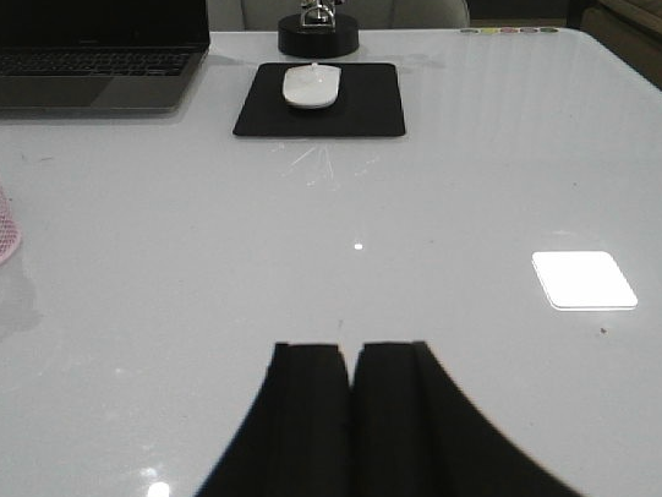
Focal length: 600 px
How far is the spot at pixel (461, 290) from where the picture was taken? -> 37.7 cm
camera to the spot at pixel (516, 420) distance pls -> 29.7 cm
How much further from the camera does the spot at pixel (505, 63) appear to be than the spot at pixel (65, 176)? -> 22.1 cm
